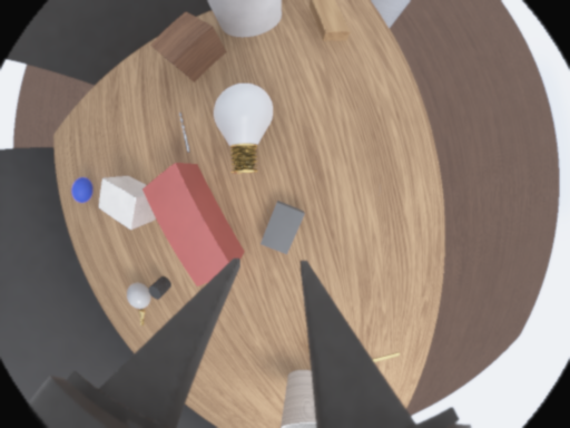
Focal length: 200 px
[request] Check whether the distance from the camera to the cap seen at (x=159, y=288) is below 93 millimetres. Answer yes or no.
[reply] No
[request] What's the range from the camera to the bulb seen at (x=243, y=123)?
[reply] 149 millimetres
[request] I'd like to know which is nearer the camera: the point at (x=101, y=343) or the ball seen at (x=138, y=295).
[reply] The ball seen at (x=138, y=295)
[request] Please tell me the depth of the block seen at (x=282, y=227) as seen from the camera.
[reply] 200 millimetres
